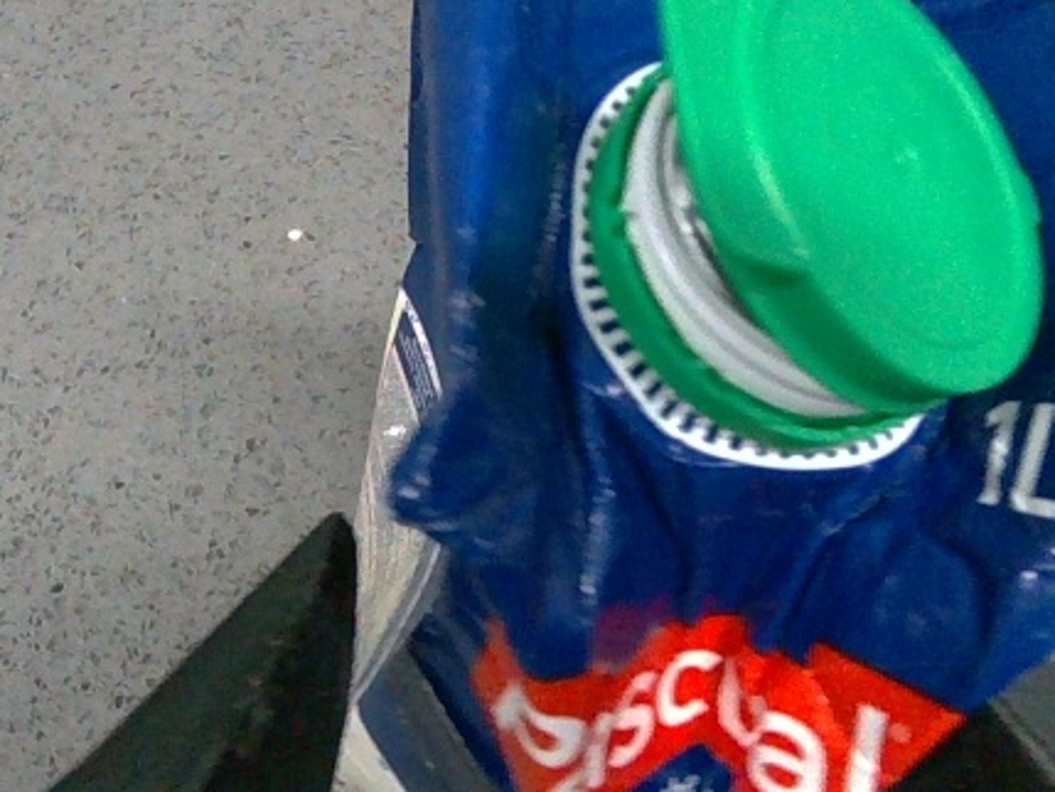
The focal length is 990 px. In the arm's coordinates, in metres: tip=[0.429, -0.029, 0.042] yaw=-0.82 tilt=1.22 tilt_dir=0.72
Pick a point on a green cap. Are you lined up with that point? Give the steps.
Green cap: at (844, 198)
Spot straight below the gripper: (581, 581)
Offset right in the image ≈ 0.008 m
Offset up in the image ≈ -0.002 m
Image right, in the arm's axes = (cos(yaw), sin(yaw)) = (cos(-0.82), sin(-0.82)) = (0.682, -0.731)
Image up, in the arm's axes = (-sin(yaw), cos(yaw)) = (0.731, 0.682)
Move = offset right × image right + offset up × image up = 0.008 × (0.682, -0.731) + (-0.002) × (0.731, 0.682) = (0.004, -0.007) m
Target = tip + move = (0.429, -0.029) + (0.004, -0.007) = (0.433, -0.036) m
Distance to move = √(0.004² + (-0.007)²) = 0.008 m
Lined up (within 0.02 m)? 0.008 < 0.02, so yes
